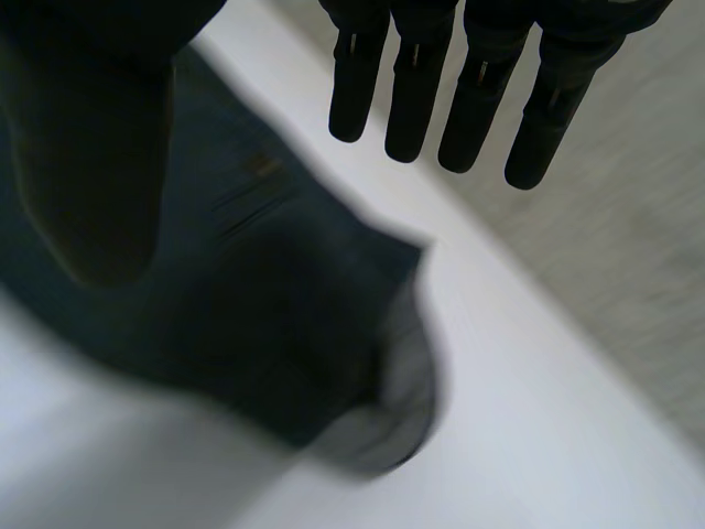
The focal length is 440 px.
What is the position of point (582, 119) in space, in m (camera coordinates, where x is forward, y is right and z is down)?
(0.551, 0.299, -0.181)

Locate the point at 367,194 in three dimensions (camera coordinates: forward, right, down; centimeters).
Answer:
(56.3, 2.4, -8.6)

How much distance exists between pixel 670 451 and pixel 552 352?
0.688ft

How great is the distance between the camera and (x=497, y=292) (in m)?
0.580

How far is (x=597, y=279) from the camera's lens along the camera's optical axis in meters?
0.587

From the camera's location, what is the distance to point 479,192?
0.651 metres

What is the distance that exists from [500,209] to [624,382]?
0.298 meters

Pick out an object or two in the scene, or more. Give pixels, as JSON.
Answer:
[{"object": "navy cloth", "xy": [255, 299]}]

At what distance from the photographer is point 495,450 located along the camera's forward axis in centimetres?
41.4

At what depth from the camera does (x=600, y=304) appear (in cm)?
59.4

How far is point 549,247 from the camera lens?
0.613 m

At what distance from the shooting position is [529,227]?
62.2 cm

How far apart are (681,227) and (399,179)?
1.160 feet

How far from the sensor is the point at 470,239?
629mm

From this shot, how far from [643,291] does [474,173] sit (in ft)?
0.901

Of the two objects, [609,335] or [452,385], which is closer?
[452,385]
